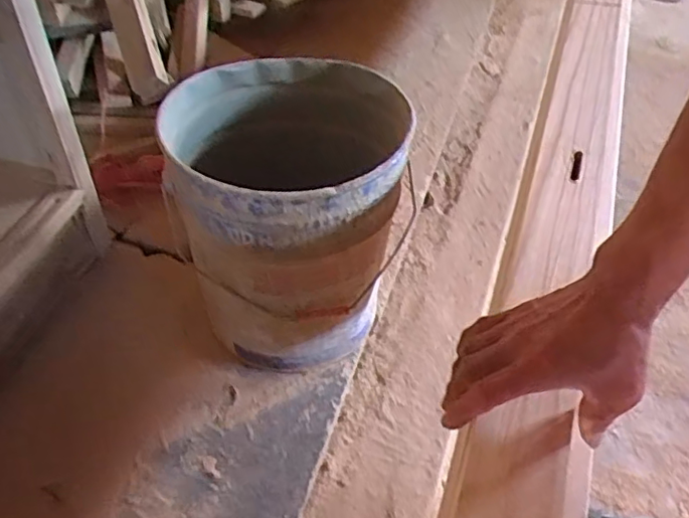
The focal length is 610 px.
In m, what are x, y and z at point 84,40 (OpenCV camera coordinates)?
(-0.521, -0.438, 1.227)

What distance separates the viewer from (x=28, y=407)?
0.774m

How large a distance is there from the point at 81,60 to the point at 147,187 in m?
0.352

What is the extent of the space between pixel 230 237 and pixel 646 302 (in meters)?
0.444

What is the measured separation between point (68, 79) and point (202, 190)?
0.777m

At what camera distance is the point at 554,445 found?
44.5 centimetres

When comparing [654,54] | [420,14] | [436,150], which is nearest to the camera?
[436,150]

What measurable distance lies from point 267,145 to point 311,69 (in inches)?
5.16

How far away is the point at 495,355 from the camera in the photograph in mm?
455

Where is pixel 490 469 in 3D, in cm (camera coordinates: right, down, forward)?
(10.4, 15.0, 43.5)

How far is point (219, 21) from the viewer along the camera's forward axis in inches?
54.12

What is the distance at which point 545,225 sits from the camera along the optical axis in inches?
23.38

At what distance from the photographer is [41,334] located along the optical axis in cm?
81.9

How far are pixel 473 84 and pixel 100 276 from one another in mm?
995

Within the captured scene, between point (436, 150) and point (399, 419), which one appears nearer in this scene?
point (399, 419)

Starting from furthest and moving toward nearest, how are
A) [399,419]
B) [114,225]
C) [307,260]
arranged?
[114,225]
[399,419]
[307,260]

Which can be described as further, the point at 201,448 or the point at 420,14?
the point at 420,14

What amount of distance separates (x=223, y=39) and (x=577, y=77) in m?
0.930

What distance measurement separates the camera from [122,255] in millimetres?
1030

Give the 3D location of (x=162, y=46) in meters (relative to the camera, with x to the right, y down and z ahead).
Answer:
(-0.402, -0.468, 1.348)

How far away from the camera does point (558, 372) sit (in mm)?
430

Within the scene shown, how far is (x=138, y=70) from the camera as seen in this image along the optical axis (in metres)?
1.221

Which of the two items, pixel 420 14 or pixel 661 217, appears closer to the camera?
pixel 661 217
